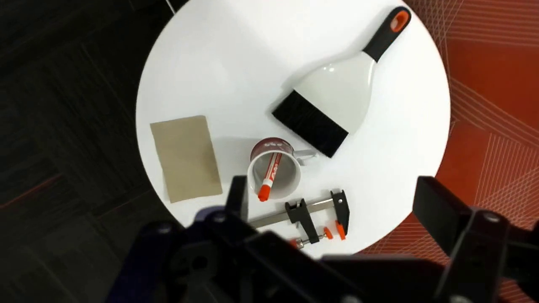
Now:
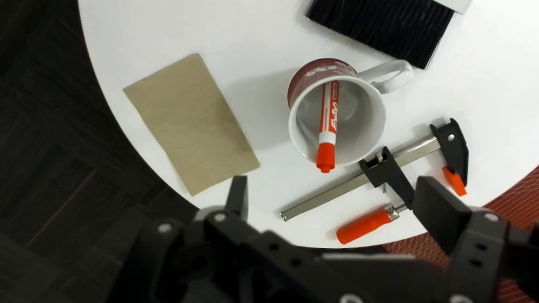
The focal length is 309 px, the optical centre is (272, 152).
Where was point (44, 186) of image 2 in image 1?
[2, 176]
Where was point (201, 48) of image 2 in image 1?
[207, 113]
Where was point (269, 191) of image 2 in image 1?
hidden
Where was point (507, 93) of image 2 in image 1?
[375, 182]
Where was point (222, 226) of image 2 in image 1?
on the gripper
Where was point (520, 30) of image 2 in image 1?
[383, 150]
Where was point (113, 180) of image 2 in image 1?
[74, 186]
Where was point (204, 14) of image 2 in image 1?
[215, 96]
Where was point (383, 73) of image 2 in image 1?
[304, 154]
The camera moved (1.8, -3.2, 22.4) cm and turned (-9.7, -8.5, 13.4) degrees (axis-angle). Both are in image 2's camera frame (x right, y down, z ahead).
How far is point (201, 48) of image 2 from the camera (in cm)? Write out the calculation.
In image 1: (207, 113)
Lens distortion: small
With the camera's turn undone = (207, 113) rotated by (9.7, 8.5, -13.4) degrees = (239, 71)
Parallax in x = 239 - 201 = 38 px
Pixels from centre = 239 - 272 = -33 px
Depth = (focal length · move right - pixels from centre · move ahead) / parallax = (309 · 1.8 - (-33) · 22.4) / 38 = (556.2 - (-739.2)) / 38 = 1295.4 / 38 = 34.1 cm
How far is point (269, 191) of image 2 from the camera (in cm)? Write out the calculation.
In image 1: hidden, so can't triangulate
Depth ≈ 42.6 cm
